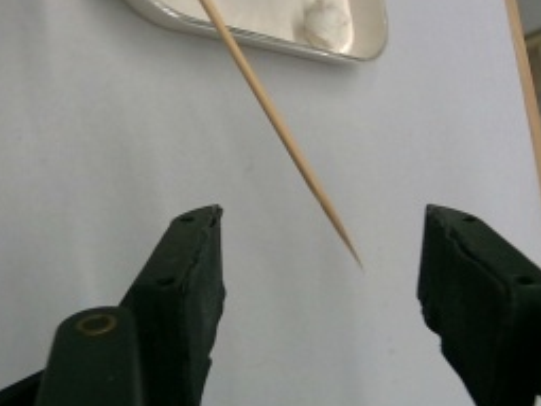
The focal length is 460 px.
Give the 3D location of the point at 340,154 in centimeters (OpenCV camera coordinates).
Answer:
(3.5, -2.4, 22.8)

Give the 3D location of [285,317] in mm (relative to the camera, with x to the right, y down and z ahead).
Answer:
(6, 47, 188)

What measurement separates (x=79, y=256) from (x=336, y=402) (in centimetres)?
12.4

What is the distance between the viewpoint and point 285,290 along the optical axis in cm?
19.0

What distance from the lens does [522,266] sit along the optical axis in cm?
7.3

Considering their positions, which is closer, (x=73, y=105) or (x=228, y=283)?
(x=73, y=105)

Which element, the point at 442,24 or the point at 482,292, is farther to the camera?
the point at 442,24

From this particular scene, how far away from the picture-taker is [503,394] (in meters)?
0.071

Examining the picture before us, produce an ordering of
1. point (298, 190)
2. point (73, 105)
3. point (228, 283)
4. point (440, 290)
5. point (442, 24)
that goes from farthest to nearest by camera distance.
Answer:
point (442, 24), point (298, 190), point (228, 283), point (73, 105), point (440, 290)

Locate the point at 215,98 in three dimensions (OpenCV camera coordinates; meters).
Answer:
(-0.022, -0.041, 0.186)

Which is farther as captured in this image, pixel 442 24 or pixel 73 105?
pixel 442 24

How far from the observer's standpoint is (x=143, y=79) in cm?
16.7

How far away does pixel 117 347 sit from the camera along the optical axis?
6.2 centimetres

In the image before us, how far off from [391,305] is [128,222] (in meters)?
0.141

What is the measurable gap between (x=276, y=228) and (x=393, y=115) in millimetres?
115

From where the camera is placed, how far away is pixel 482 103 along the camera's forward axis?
33.9 cm

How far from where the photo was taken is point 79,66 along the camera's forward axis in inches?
6.02

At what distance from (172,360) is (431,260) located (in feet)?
0.178

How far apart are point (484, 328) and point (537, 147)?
388 millimetres

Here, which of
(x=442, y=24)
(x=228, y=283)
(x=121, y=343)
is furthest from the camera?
(x=442, y=24)

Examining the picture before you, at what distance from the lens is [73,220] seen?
0.142 meters

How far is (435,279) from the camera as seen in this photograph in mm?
90

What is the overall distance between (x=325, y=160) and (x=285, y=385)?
0.337 ft
